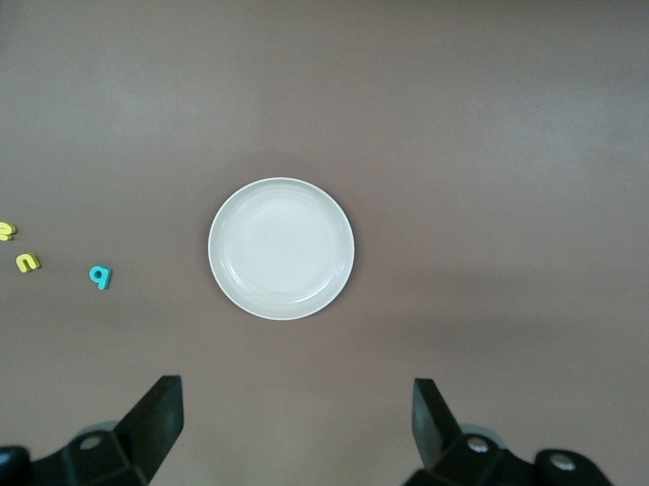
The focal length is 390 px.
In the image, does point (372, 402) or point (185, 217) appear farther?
point (372, 402)

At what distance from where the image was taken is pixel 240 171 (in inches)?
21.13

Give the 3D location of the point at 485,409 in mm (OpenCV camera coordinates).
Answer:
(245, 256, 603)

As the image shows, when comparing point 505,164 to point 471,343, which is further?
point 471,343

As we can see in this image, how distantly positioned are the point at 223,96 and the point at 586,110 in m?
0.493

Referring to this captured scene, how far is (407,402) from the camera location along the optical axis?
597 millimetres

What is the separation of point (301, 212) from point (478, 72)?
302 mm

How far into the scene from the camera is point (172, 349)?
57.9 centimetres

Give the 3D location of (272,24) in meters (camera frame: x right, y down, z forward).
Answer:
(-0.071, -0.285, 0.505)

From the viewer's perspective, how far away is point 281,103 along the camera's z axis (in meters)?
0.522

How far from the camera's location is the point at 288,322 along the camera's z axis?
57.5cm

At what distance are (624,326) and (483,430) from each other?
10.42 inches

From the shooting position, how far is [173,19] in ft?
1.644

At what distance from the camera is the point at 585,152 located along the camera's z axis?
541mm

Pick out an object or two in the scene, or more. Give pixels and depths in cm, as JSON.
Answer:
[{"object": "empty beige plate", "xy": [281, 249], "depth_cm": 55.2}]

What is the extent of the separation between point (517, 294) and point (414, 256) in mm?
166

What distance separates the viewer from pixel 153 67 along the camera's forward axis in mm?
510
